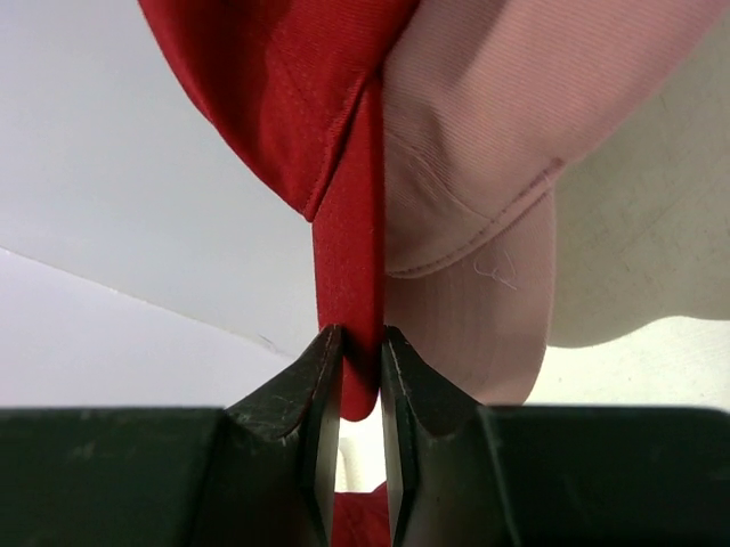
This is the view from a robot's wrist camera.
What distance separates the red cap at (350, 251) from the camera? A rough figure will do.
13 cm
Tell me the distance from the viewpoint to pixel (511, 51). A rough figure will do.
9 cm
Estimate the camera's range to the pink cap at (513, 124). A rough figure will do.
10 cm
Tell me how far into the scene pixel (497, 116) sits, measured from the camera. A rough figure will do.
10 cm
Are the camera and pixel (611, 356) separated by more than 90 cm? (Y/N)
N
